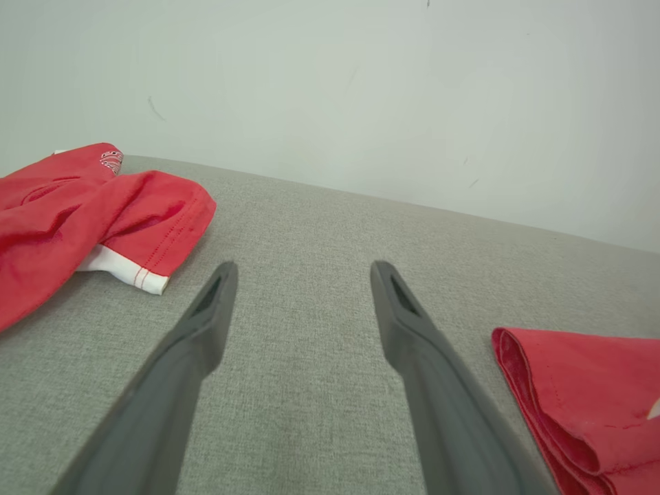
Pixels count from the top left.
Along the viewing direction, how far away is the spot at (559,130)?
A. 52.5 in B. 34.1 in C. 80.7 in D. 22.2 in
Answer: D.
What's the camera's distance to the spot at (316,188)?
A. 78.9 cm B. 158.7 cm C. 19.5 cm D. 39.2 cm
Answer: D.
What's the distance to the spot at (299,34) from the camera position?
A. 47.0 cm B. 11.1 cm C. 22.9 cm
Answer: A.
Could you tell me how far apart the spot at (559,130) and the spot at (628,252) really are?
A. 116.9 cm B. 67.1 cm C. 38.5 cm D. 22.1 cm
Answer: D.
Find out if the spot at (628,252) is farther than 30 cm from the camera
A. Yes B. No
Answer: A.
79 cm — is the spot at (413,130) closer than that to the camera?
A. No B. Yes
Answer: B.
